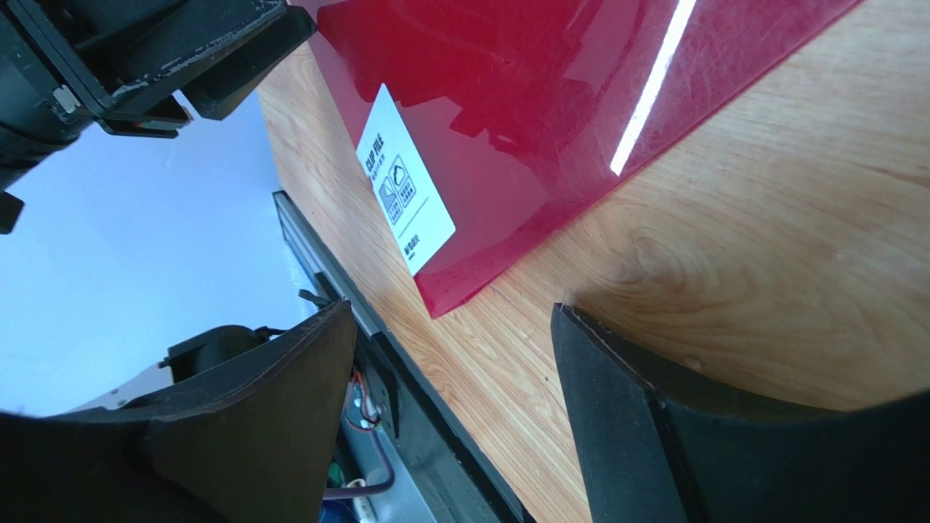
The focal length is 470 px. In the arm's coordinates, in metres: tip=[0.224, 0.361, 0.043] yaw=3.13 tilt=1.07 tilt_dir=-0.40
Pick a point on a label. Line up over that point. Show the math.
Label: at (415, 211)
Spot straight below the gripper: (534, 285)
Error right in the picture ≈ -0.092 m
Error up in the picture ≈ -0.008 m (as if seen from straight overhead; perspective puts the point's pixel above the landing spot)
Picture right, in the arm's axes = (cos(yaw), sin(yaw)) = (cos(3.13), sin(3.13)) = (-1.000, 0.012)
Picture up, in the arm's axes = (-sin(yaw), cos(yaw)) = (-0.012, -1.000)
Move = error right * picture right + error up * picture up = -0.092 * (-1.000, 0.012) + (-0.008) * (-0.012, -1.000) = (0.092, 0.007) m
New position = tip + move = (0.224, 0.361) + (0.092, 0.007) = (0.316, 0.368) m
Length of the move = sqrt(0.092^2 + 0.007^2) = 0.092 m
Lined up before moving (within 0.02 m)? 0.092 >= 0.02, so no
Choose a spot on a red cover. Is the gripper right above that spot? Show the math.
Red cover: at (550, 89)
Spot straight below the gripper: (534, 285)
Error right in the picture ≈ 0.002 m
Error up in the picture ≈ 0.066 m
Picture right, in the arm's axes = (cos(yaw), sin(yaw)) = (cos(3.13), sin(3.13)) = (-1.000, 0.012)
Picture up, in the arm's axes = (-sin(yaw), cos(yaw)) = (-0.012, -1.000)
Move = error right * picture right + error up * picture up = 0.002 * (-1.000, 0.012) + 0.066 * (-0.012, -1.000) = (-0.003, -0.066) m
New position = tip + move = (0.224, 0.361) + (-0.003, -0.066) = (0.221, 0.295) m
Length of the move = sqrt((-0.003)^2 + (-0.066)^2) = 0.066 m
Lined up (within 0.02 m)? 0.066 >= 0.02, so no
